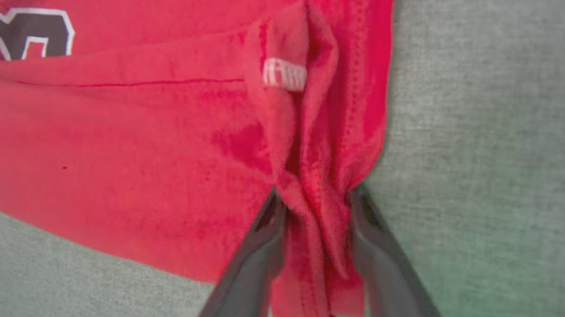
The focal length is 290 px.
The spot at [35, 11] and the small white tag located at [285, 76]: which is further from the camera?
the spot at [35, 11]
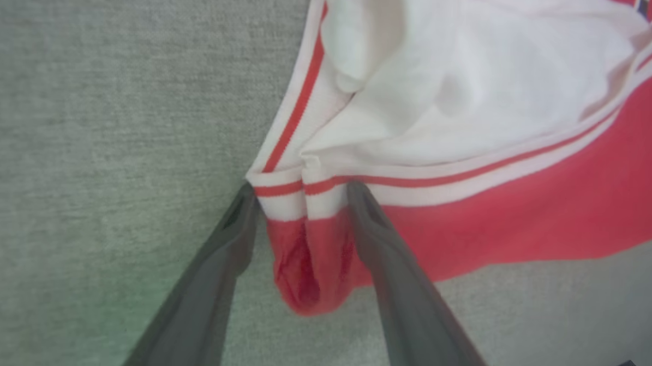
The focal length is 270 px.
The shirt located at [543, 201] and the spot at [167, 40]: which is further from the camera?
the shirt located at [543, 201]
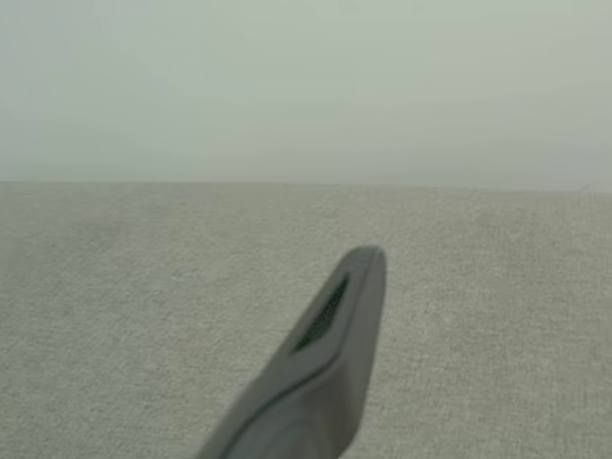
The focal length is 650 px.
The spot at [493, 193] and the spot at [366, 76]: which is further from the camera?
the spot at [366, 76]
